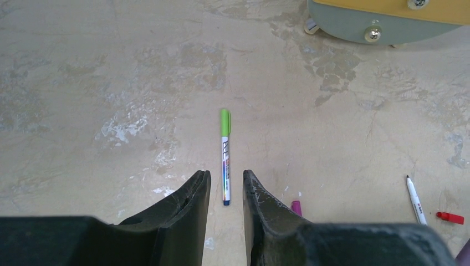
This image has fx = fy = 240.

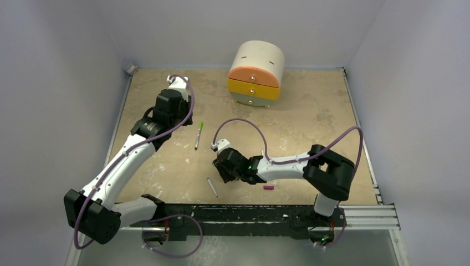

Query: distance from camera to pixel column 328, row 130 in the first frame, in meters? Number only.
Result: 0.378
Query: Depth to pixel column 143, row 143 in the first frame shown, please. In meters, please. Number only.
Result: 0.354
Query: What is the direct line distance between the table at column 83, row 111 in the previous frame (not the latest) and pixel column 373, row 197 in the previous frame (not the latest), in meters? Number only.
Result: 0.461
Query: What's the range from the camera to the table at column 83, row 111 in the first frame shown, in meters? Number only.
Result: 0.354
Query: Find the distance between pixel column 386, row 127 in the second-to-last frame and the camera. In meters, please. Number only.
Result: 0.386
